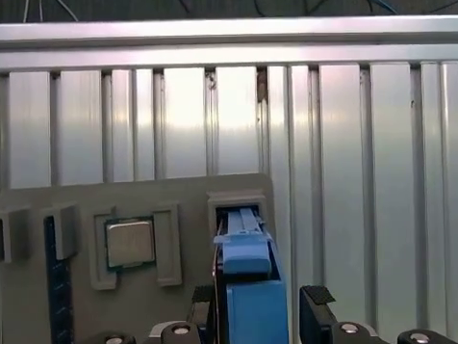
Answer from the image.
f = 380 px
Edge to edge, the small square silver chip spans 3 cm.
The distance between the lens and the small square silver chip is 27 cm.
